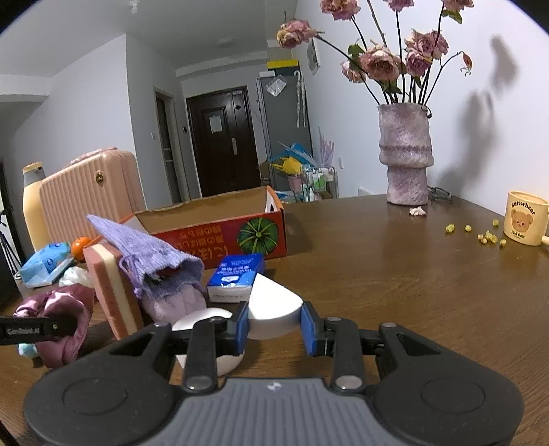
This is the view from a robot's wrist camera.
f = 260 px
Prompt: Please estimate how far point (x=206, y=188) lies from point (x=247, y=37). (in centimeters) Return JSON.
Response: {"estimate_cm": 294}

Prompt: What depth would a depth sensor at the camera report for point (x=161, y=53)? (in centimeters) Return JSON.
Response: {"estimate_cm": 272}

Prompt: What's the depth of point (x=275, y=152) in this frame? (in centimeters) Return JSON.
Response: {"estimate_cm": 294}

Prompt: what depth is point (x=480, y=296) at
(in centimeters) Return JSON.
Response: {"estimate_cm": 21}

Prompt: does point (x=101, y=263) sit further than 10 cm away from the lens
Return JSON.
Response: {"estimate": true}

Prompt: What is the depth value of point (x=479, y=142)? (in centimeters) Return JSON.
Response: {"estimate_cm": 44}

